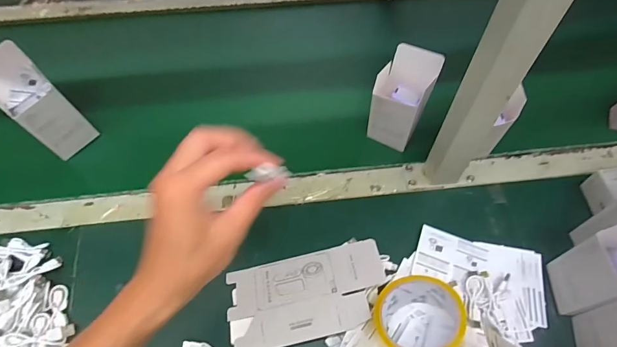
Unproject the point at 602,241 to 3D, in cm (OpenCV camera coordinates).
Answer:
(29.7, 6.9, 36.0)

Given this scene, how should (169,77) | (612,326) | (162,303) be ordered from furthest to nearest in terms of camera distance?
(169,77), (612,326), (162,303)

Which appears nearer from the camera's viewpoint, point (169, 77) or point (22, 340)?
point (22, 340)

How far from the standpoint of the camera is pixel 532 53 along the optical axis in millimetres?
320

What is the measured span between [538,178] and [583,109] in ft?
0.634

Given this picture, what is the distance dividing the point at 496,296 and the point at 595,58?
16.63 inches

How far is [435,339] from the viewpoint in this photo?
391 mm

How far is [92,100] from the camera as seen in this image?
56.7 centimetres

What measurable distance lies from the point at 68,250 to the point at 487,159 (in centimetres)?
58.6

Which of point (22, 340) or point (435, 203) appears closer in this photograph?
point (22, 340)

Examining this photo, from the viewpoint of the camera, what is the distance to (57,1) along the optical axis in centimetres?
73.3

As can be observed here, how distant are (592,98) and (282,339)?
0.600 metres

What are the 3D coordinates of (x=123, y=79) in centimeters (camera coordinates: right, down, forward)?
(-28.3, -14.3, 58.4)

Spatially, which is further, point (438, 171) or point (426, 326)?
point (438, 171)

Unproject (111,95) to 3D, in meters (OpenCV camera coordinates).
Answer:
(-0.299, -0.118, 0.581)

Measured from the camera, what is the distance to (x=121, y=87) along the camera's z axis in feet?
1.924

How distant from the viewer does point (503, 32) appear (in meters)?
0.311

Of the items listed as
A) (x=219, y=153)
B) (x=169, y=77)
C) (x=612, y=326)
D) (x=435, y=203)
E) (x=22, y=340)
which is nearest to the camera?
(x=219, y=153)

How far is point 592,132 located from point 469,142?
0.310 metres

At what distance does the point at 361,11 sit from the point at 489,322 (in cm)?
58.2

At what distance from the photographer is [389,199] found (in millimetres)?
511

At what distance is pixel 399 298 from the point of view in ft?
1.376

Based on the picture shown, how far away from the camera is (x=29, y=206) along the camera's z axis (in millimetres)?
518
